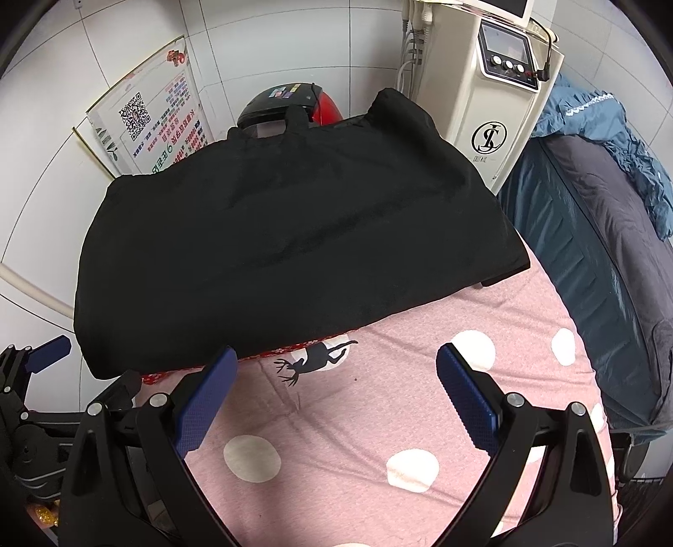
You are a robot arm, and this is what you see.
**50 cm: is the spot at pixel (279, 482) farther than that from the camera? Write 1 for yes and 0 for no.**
0

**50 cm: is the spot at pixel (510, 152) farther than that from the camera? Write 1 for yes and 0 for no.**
1

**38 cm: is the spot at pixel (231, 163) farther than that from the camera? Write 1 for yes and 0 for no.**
0

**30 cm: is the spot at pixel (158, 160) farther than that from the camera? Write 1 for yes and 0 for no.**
1

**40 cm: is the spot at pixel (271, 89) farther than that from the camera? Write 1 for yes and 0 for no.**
1

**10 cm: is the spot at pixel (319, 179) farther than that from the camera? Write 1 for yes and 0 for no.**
1

